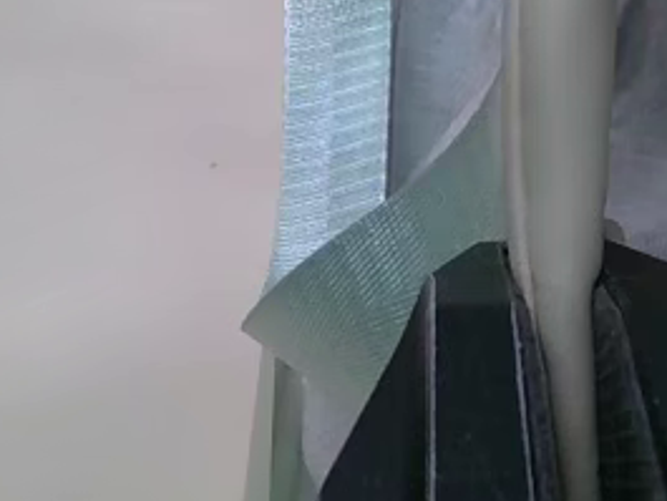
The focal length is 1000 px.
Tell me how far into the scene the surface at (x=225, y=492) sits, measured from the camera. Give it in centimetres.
21.0

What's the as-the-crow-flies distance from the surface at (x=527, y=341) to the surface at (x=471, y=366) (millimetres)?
5

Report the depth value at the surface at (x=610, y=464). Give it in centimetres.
7.0

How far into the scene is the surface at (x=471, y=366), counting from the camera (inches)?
2.7

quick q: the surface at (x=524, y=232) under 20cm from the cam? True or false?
true

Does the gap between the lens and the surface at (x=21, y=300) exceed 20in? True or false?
false

